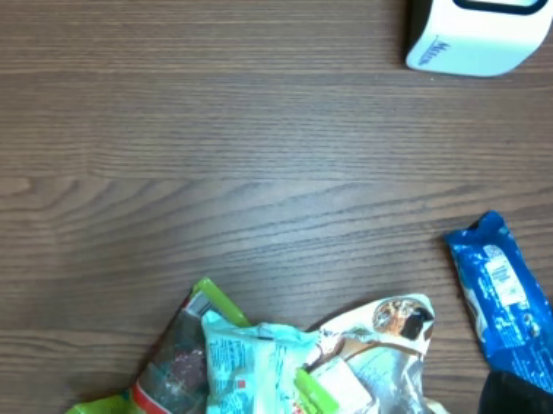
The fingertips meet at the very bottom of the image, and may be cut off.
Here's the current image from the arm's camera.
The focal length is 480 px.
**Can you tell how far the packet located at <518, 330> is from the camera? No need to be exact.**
36 cm.

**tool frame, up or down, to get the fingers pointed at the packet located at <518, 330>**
Down.

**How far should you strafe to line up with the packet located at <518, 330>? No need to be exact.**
Right: 23 cm.

